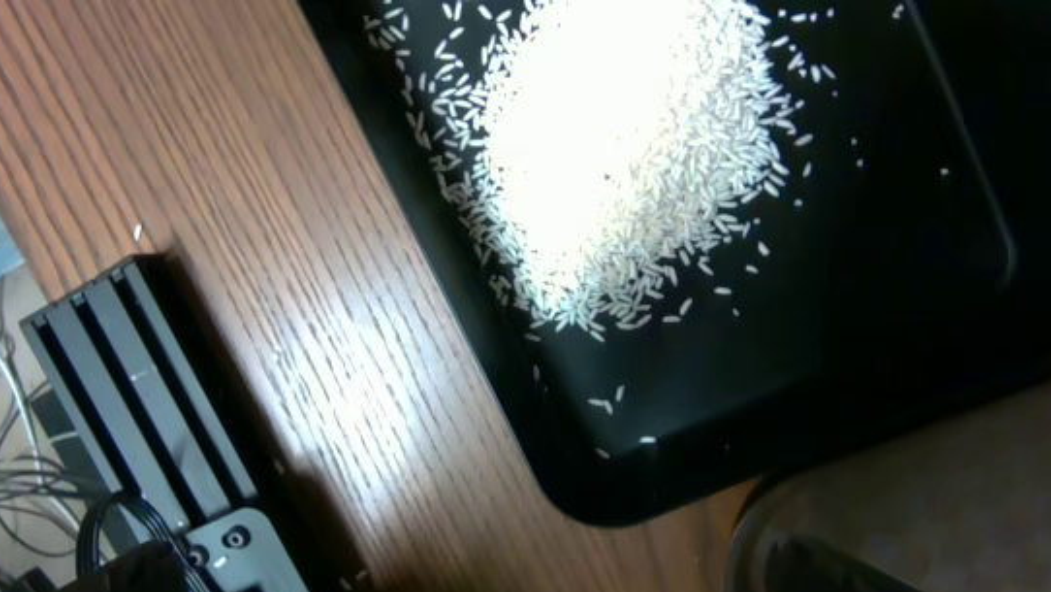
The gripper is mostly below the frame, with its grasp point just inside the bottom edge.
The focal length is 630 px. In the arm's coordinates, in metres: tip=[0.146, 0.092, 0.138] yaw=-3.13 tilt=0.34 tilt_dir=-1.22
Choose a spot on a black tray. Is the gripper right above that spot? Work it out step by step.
Black tray: at (908, 303)
Going straight down, the gripper lands at: (510, 402)
Gap right in the picture ≈ 0.136 m
Gap up in the picture ≈ 0.033 m
Picture right, in the arm's axes = (cos(yaw), sin(yaw)) = (cos(-3.13), sin(-3.13)) = (-1.000, -0.012)
Picture up, in the arm's axes = (-sin(yaw), cos(yaw)) = (0.012, -1.000)
Move = gap right × picture right + gap up × picture up = 0.136 × (-1.000, -0.012) + 0.033 × (0.012, -1.000) = (-0.136, -0.035) m
New position = tip + move = (0.146, 0.092) + (-0.136, -0.035) = (0.010, 0.057) m
Distance to move = √((-0.136)² + (-0.035)²) = 0.140 m
Lined up (within 0.02 m)? 0.140 ≥ 0.02, so no
